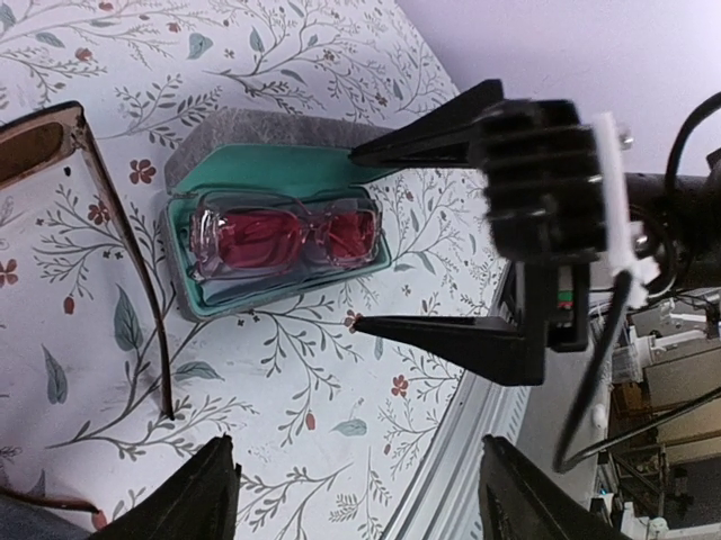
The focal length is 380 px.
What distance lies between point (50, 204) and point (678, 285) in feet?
0.973

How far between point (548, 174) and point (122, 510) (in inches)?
8.03

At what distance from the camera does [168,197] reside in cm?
19.4

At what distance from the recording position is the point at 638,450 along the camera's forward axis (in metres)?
2.666

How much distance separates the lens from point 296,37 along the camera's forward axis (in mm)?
319

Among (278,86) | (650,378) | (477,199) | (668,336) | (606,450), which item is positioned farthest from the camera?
(650,378)

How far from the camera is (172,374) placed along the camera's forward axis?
0.170 m

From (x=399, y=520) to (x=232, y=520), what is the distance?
0.647ft

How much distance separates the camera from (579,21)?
1.484 feet

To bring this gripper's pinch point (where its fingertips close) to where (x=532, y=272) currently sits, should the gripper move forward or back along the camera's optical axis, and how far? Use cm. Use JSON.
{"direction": "forward", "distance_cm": 3.9}

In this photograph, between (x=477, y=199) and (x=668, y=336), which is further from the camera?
(x=668, y=336)

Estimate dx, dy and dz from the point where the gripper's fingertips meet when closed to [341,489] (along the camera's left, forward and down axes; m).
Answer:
(0.010, 0.120, 0.090)

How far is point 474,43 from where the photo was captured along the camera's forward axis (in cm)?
55.3

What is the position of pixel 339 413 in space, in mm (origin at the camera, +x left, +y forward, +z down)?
(11, 232, 95)

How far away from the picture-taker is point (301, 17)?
1.099 ft

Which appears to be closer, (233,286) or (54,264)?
(54,264)

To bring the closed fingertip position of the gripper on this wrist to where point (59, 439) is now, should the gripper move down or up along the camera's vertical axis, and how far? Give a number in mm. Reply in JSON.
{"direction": "down", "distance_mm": 24}

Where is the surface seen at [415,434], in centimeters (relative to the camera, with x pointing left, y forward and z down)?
(-4.4, 27.3, 13.0)

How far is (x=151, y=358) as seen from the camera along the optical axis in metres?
0.164

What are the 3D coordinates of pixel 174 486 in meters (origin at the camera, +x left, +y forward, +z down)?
(0.039, 0.066, 0.047)

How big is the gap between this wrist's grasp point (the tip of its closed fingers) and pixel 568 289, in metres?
0.097

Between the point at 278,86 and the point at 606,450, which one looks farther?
the point at 606,450

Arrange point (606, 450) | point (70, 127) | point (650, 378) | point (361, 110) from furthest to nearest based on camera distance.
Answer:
point (650, 378) > point (606, 450) > point (361, 110) > point (70, 127)

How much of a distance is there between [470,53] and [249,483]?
664mm

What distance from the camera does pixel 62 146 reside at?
0.468 feet

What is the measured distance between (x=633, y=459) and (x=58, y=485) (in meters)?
4.171

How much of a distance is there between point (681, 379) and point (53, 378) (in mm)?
5007
